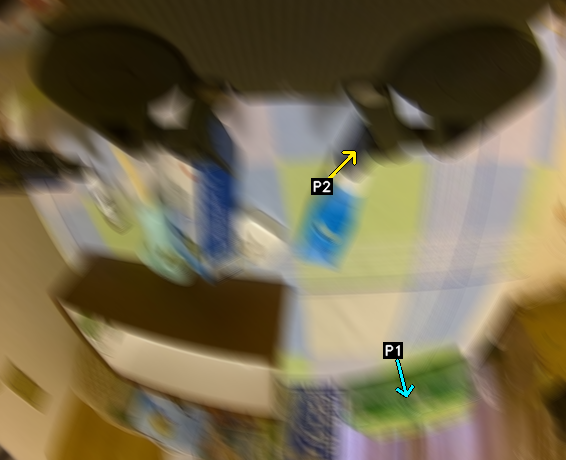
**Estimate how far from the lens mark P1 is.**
around 0.399 m

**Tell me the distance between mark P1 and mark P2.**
around 0.489 m

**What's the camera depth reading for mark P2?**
around 0.110 m

